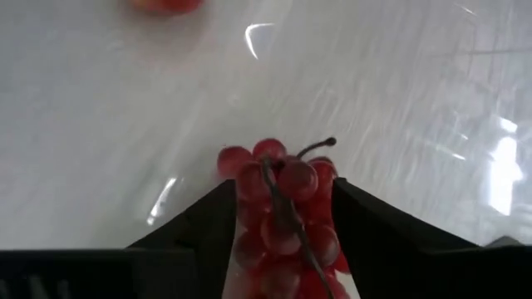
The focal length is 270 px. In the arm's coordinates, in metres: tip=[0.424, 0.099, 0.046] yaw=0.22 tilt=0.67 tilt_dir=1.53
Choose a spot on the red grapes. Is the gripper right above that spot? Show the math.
Red grapes: at (283, 219)
Going straight down, the gripper lands at: (290, 194)
Gap right in the picture ≈ -0.003 m
Gap up in the picture ≈ -0.010 m
Picture right, in the arm's axes = (cos(yaw), sin(yaw)) = (cos(0.22), sin(0.22)) = (0.976, 0.218)
Picture up, in the arm's axes = (-sin(yaw), cos(yaw)) = (-0.218, 0.976)
Move = gap right * picture right + gap up * picture up = -0.003 * (0.976, 0.218) + (-0.010) * (-0.218, 0.976) = (-0.001, -0.010) m
New position = tip + move = (0.424, 0.099) + (-0.001, -0.010) = (0.423, 0.089) m
Length of the move = sqrt((-0.001)^2 + (-0.010)^2) = 0.010 m
Lined up (within 0.02 m)? 0.010 < 0.02, so yes
